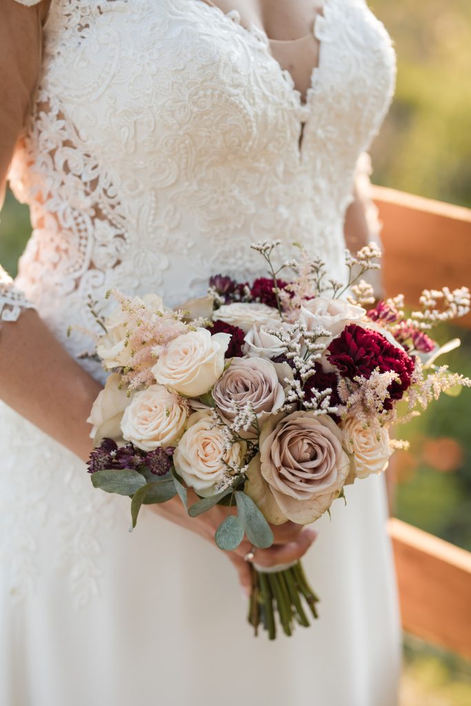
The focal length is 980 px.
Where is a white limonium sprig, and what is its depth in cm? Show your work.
Location: (360, 265)
Opposite edges: (332, 298), (376, 245)
Apparent size = √((376 - 332)² + (298 - 245)²) = 69 px
Physical size ≈ 5.7 cm
Depth = focal length · physical size / apparent size = 980 · 5.7 / 69 = 81.0 cm
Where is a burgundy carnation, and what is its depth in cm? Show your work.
Location: (371, 358)
Opposite edges: (334, 338), (410, 380)
Apparent size = √((410 - 334)² + (380 - 338)²) = 87 px
Physical size ≈ 6.6 cm
Depth = focal length · physical size / apparent size = 980 · 6.6 / 87 = 74.3 cm
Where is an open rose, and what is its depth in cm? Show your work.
Location: (297, 468)
Opposite edges: (276, 523), (318, 416)
Apparent size = √((318 - 276)² + (523 - 416)²) = 115 px
Physical size ≈ 8.7 cm
Depth = focal length · physical size / apparent size = 980 · 8.7 / 115 = 74.1 cm
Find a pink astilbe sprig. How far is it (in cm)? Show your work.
Location: (145, 336)
Opposite edges: (138, 387), (149, 304)
Apparent size = √((149 - 138)² + (387 - 304)²) = 84 px
Physical size ≈ 6.6 cm
Depth = focal length · physical size / apparent size = 980 · 6.6 / 84 = 77.0 cm
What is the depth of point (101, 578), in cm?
95.3
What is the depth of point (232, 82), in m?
0.855
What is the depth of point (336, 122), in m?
0.964
